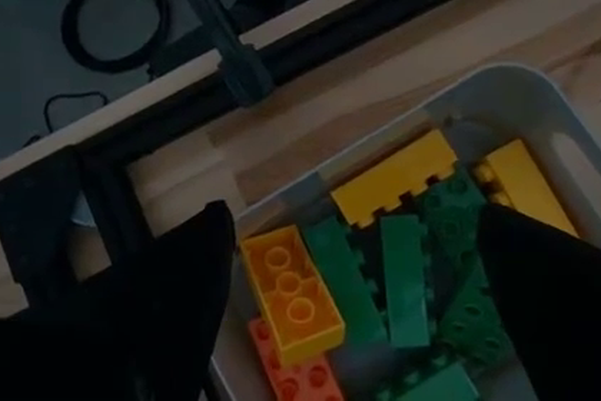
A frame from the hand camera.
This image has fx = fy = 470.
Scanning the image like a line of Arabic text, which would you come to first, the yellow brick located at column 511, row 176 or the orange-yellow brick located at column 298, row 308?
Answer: the yellow brick
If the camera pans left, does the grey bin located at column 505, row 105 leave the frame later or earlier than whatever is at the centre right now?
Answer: earlier
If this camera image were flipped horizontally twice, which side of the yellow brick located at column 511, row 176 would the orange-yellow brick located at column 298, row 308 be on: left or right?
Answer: left
